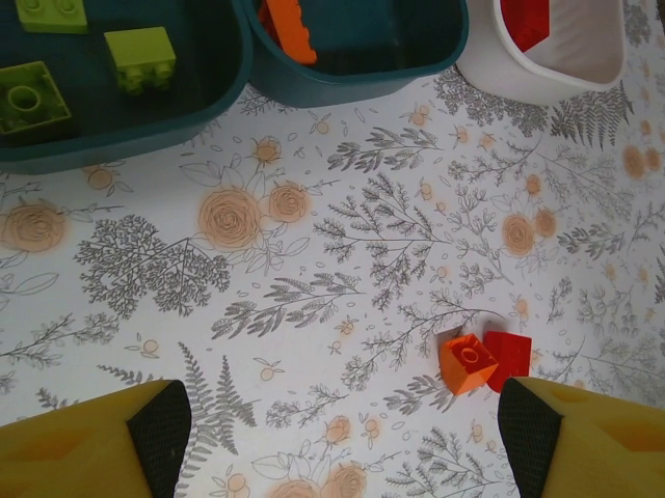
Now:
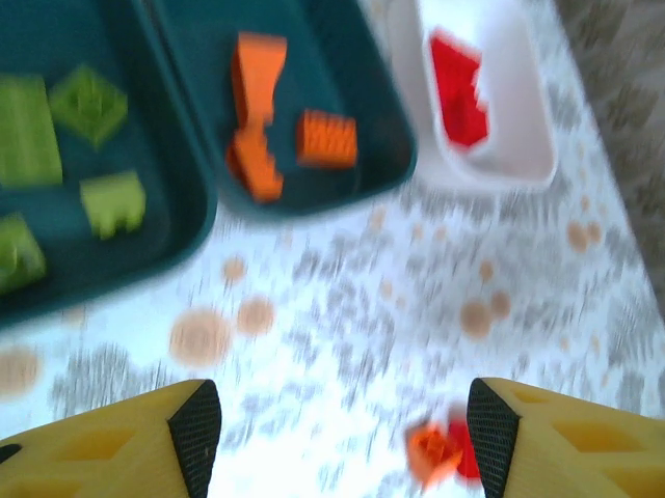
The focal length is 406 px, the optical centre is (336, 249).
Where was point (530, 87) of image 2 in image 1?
out of view
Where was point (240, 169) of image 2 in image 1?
[276, 35]
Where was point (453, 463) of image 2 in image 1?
[488, 370]
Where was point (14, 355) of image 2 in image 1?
[41, 209]
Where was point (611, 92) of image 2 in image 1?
out of view
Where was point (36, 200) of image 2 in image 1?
[57, 50]
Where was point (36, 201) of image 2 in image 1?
[57, 51]
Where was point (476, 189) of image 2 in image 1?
[531, 90]
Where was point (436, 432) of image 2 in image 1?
[472, 340]
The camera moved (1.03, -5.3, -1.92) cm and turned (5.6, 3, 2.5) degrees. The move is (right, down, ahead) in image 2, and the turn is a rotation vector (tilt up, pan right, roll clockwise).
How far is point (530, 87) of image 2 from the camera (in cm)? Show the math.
Same point in image 1: out of view, so can't triangulate
Estimated depth ≈ 43.6 cm
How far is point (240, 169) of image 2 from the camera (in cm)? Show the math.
Same point in image 1: (276, 35)
Lens distortion: small
Without the rotation = (276, 35) rotated by (-5.6, -3, -2.5) degrees = (249, 85)
Parallax in y = 85 − 169 = -84 px
Pixels from centre = 85 − 249 = -164 px
Depth = (focal length × move down − pixels from centre × move ahead) ÷ parallax = (406 × (-5.3) − (-164) × (-1.92)) ÷ (-84) = (-2151.8 − 314.88) ÷ (-84) = -2466.68 ÷ (-84) = 29.4 cm
